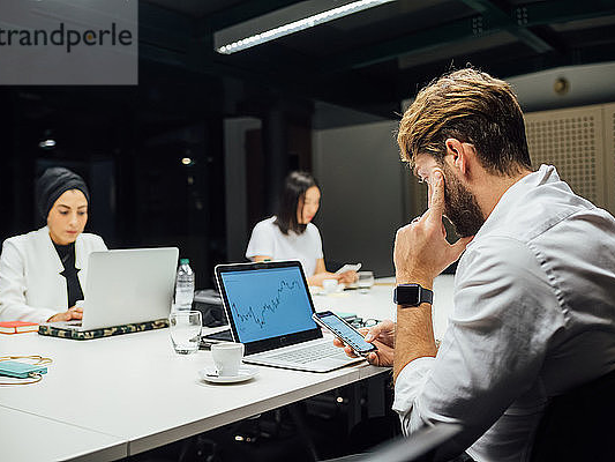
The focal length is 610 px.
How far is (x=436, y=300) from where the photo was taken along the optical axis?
285cm

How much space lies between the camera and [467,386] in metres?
1.02

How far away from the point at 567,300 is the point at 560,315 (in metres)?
0.03

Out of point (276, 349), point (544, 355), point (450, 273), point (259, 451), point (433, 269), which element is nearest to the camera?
point (544, 355)

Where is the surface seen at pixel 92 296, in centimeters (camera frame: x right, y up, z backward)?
(-71, -21, -200)

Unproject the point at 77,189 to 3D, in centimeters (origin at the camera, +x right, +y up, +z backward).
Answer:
(-114, 20, -302)

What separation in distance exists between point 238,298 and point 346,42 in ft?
13.6

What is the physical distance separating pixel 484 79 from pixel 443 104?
120 millimetres

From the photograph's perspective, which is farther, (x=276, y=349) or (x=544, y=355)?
(x=276, y=349)

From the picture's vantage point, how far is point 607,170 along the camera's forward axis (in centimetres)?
496

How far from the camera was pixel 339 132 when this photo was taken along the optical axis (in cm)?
637

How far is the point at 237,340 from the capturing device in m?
1.68

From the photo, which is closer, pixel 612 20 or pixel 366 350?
pixel 366 350

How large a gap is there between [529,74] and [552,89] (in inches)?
9.8

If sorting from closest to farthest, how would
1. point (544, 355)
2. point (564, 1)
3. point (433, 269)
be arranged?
point (544, 355) < point (433, 269) < point (564, 1)

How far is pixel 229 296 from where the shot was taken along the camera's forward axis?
5.69 ft

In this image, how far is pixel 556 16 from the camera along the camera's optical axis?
4351 millimetres

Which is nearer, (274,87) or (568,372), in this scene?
(568,372)

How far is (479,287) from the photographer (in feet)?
3.38

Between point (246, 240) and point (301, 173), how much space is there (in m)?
1.40

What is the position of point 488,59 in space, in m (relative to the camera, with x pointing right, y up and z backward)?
(1.65, 1.56, -5.53)

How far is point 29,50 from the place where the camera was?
408 cm

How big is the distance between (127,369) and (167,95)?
3.67m
